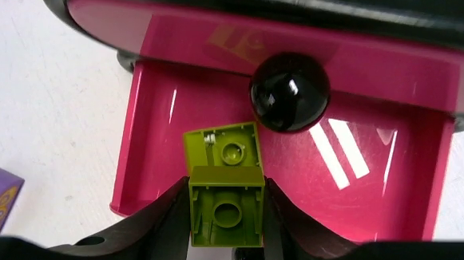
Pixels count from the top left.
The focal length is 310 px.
Moving the dark round knob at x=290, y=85 toward the purple brick at x=4, y=186: up or down, as seen in the picture?
Options: down | up
down
To open up space between the gripper and the purple brick at x=4, y=186, which way should the gripper move sideways?
Options: right | left
right
Is the dark round knob positioned right of where the gripper is?
Options: No | Yes
Yes
in terms of distance from the camera, is the dark round knob farther or closer than the purple brick at x=4, y=186?
Options: farther | closer
closer
